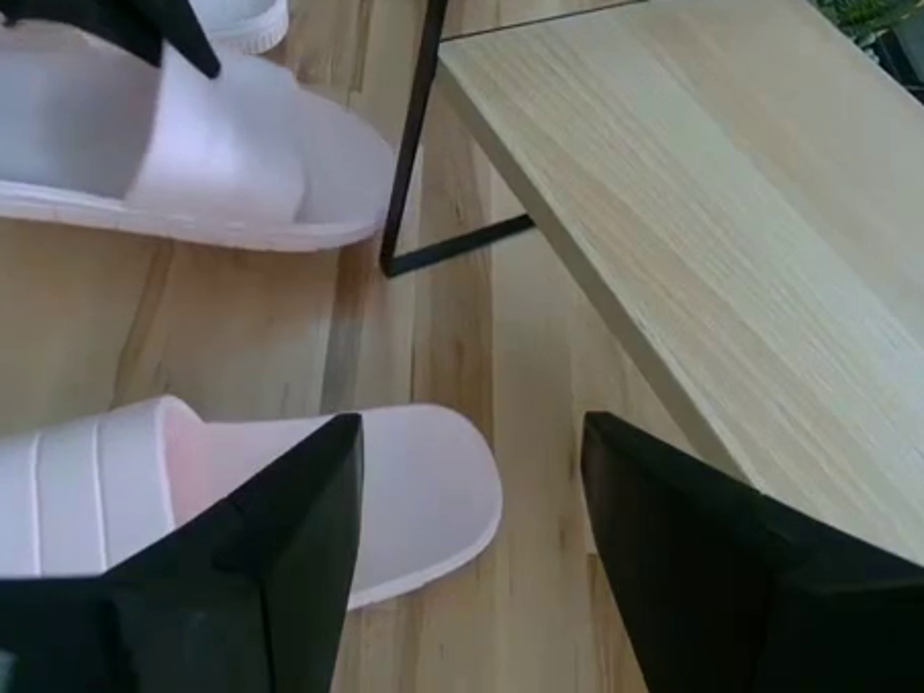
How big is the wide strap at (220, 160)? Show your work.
True size ≈ 7.8 cm
Edges: (212, 219), (236, 53)
Size in the image = √((236 − 212)² + (219 − 53)²) = 168 px
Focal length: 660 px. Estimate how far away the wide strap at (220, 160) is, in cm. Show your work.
Depth = focal length × true size ÷ size in the image = 660 × 7.8 ÷ 168 = 30.6 cm
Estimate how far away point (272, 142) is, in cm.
31.5
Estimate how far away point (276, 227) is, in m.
0.317
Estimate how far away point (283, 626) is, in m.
0.063
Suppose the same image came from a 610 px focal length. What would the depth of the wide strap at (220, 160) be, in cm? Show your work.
Depth = focal length × true size ÷ size in the image = 610 × 7.8 ÷ 168 = 28.3 cm
